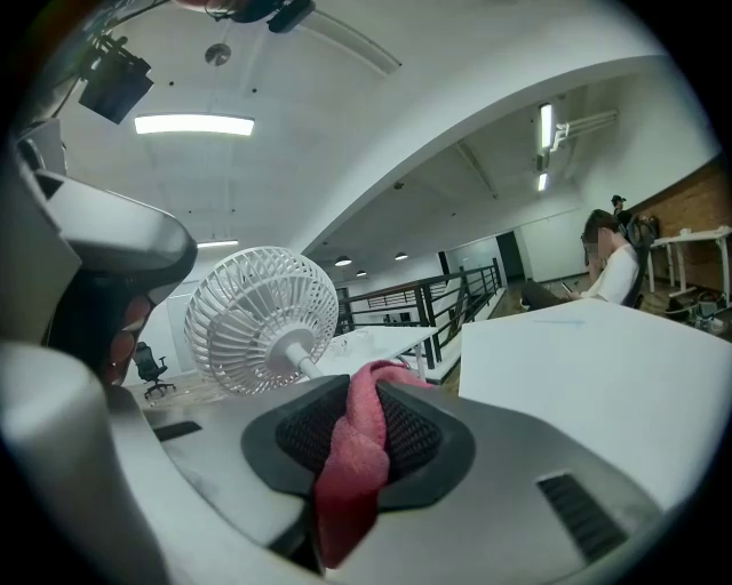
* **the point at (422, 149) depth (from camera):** 1.2 meters.
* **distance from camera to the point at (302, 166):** 2.8 meters.
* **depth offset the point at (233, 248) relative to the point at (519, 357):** 3.7 meters.
